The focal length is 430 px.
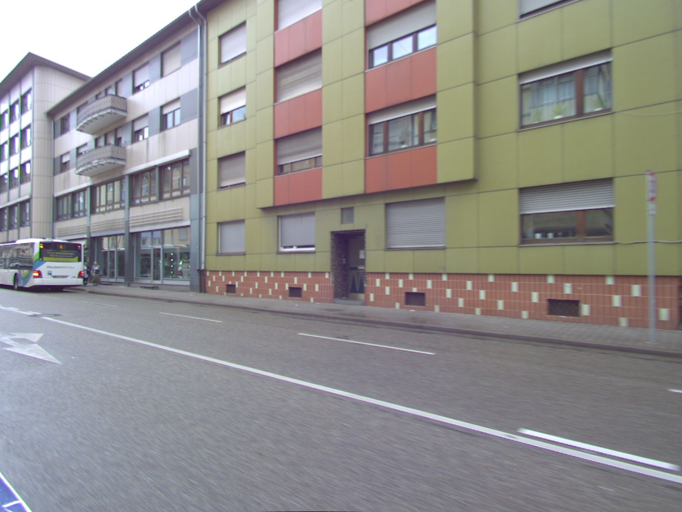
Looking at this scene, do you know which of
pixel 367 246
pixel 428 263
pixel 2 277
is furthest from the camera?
pixel 2 277

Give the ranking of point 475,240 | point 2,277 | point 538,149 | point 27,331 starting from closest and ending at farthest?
point 27,331, point 538,149, point 475,240, point 2,277

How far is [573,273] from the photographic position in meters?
11.0

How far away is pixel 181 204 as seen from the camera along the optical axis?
21987mm

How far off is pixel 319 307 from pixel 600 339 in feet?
27.6

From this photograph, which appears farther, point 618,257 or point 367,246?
point 367,246

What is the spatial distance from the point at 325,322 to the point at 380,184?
16.4 feet

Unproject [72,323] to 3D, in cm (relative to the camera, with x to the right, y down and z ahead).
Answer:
(-657, 161, 1002)

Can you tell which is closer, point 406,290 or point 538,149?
point 538,149

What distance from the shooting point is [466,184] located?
1261 cm

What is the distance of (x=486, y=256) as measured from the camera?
12.2 metres

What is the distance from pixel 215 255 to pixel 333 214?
736 cm

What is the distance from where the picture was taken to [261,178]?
57.6 feet

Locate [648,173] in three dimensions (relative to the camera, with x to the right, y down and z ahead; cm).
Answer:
(692, -181, 1004)

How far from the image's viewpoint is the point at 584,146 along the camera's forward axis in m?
10.8

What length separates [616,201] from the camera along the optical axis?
10.6m

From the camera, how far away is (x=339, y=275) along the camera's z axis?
15917 millimetres

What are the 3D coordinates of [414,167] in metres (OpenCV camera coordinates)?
(2.27, -2.67, 13.34)

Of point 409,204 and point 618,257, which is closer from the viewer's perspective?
point 618,257

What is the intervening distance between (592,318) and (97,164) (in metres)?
27.2

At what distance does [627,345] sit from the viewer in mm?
8244

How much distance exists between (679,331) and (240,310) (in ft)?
38.9

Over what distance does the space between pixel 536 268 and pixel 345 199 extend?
21.8 ft
